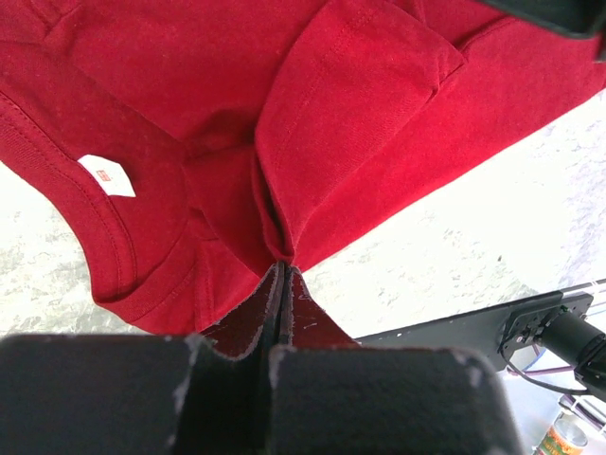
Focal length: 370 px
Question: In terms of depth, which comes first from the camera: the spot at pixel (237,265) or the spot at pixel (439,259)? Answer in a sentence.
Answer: Of the spot at pixel (237,265) and the spot at pixel (439,259), nearest the camera position is the spot at pixel (237,265).

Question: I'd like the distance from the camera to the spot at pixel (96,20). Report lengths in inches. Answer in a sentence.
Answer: The estimated depth of the spot at pixel (96,20) from the camera is 6.6 in.

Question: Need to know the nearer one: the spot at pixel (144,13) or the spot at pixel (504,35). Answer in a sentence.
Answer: Of the spot at pixel (144,13) and the spot at pixel (504,35), the lower depth value goes to the spot at pixel (144,13).

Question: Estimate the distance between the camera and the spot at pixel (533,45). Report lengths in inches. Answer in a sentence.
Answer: The picture puts the spot at pixel (533,45) at a depth of 11.5 in.

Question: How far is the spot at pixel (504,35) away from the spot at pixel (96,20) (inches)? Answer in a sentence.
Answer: The spot at pixel (504,35) and the spot at pixel (96,20) are 10.8 in apart.

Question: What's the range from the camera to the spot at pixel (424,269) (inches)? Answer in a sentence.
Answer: Measured from the camera, the spot at pixel (424,269) is 14.5 in away.

